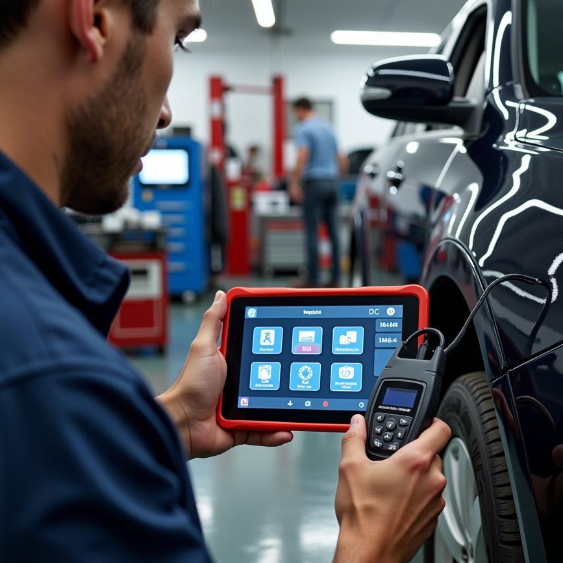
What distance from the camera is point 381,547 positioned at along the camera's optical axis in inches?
29.7

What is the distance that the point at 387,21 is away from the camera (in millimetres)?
12882

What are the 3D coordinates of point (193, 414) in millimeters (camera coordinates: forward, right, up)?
(1191, -131, -197)

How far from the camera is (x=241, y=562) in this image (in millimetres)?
2048

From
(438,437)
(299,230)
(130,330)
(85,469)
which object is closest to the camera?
(85,469)

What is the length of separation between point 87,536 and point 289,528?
189 cm

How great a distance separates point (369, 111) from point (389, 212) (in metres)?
0.47

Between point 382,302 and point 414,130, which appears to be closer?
point 382,302

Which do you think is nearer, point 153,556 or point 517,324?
point 153,556

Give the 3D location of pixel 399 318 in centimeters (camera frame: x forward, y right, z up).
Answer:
(116, 17, -5)

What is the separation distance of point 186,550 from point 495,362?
67 centimetres

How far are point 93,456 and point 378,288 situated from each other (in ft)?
2.50

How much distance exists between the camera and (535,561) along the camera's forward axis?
100 cm

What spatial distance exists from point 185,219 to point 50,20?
22.4ft

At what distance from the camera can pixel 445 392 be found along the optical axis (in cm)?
155

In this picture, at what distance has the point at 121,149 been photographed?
26.5 inches

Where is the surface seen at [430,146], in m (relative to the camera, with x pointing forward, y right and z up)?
(1.92, 0.35, 0.32)

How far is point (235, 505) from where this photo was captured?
96.9 inches

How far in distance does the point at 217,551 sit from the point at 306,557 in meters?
0.24

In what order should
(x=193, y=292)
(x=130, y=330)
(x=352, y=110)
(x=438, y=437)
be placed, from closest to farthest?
(x=438, y=437)
(x=130, y=330)
(x=193, y=292)
(x=352, y=110)

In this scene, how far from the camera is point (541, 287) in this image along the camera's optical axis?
103cm

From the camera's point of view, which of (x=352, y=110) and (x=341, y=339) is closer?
(x=341, y=339)

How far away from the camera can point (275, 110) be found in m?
12.1
